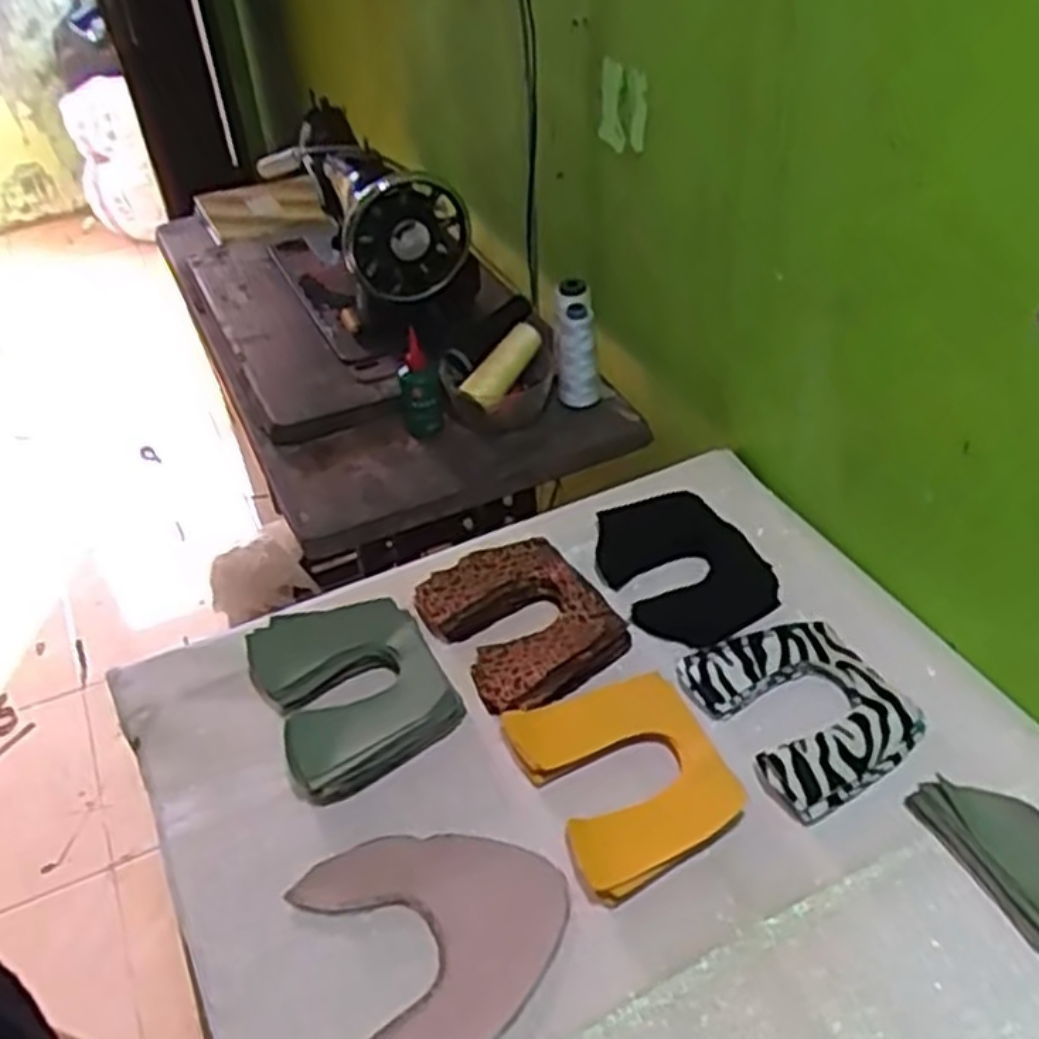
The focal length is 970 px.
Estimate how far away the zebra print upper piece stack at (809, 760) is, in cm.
72.3
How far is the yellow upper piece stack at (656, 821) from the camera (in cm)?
68.0
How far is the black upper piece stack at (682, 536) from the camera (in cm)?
85.4
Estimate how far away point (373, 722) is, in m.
0.738
